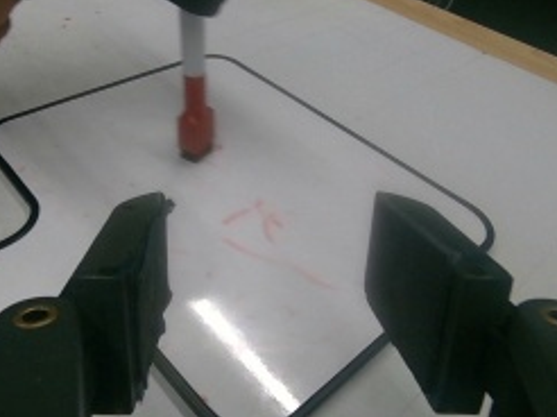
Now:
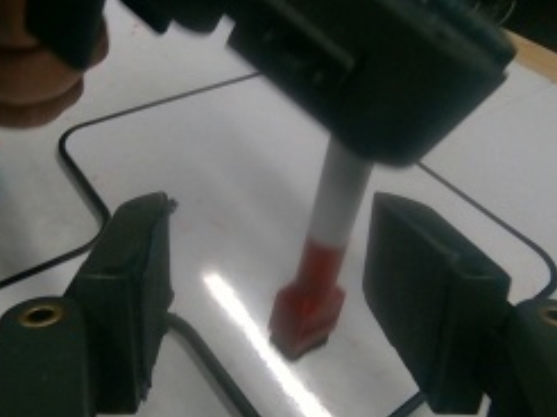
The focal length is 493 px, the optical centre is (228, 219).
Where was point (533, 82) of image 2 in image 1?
[463, 53]
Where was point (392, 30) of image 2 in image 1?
moved
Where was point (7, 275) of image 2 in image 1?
out of view
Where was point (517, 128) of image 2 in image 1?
[451, 97]
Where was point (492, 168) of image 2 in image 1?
[428, 136]
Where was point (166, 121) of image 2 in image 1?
[98, 109]
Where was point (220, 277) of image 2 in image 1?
hidden
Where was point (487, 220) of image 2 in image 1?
[424, 185]
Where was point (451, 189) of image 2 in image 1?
[388, 157]
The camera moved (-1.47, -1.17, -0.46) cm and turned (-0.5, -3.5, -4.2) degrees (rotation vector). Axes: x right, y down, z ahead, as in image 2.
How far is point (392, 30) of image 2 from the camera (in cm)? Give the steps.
Same point in image 1: it moved, so can't triangulate
Depth by eye ≈ 6.9 cm
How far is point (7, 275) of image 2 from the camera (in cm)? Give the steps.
Same point in image 1: out of view, so can't triangulate
Depth by eye ≈ 19.6 cm
